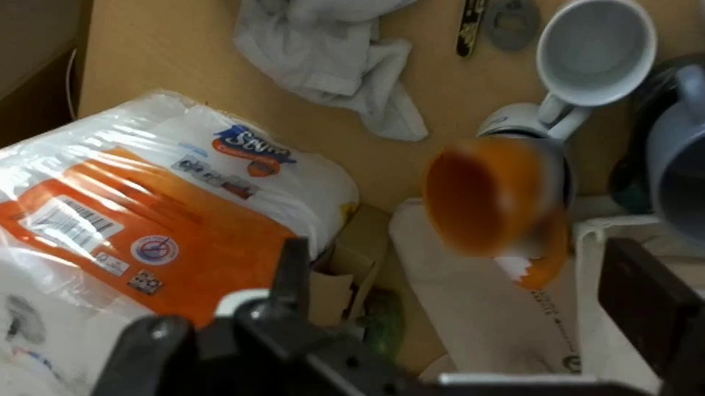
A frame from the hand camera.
The spot at x=476, y=46 appears at a camera distance of 49 centimeters.
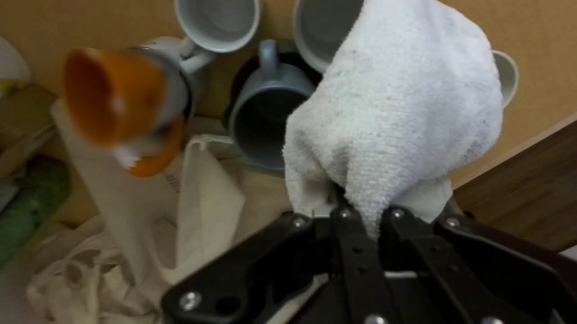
The towel at x=396, y=99 appears at a camera distance of 13 centimeters.
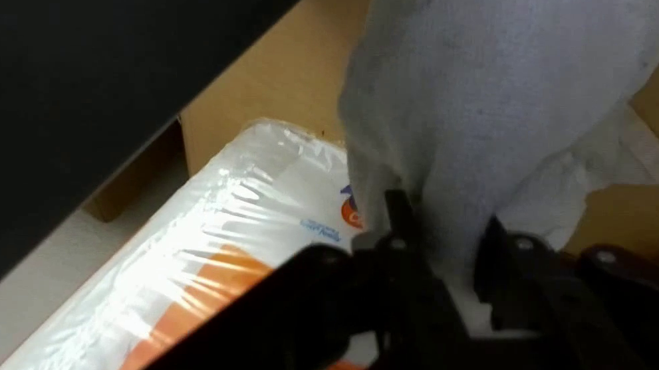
The towel at x=519, y=76 appears at a camera distance of 13 centimeters.
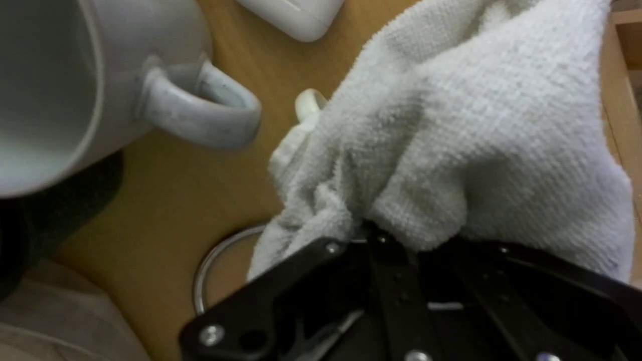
The towel at x=481, y=130 appears at a camera distance of 9 centimeters.
